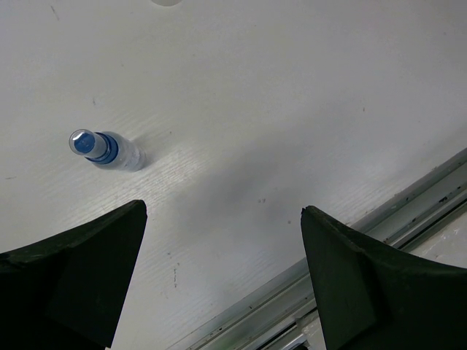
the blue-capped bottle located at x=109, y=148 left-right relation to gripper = left
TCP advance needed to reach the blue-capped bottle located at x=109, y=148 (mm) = 64
